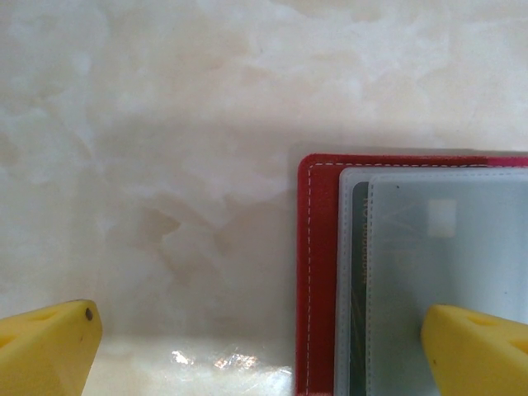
Report the horizontal and vertical correction that brings the gripper in line with the pockets near <396, 264>. 0.040 m to the right, 0.013 m up
How far forward must the end effector still travel before its fingertips draw even with the pockets near <396, 264>? about 0.009 m
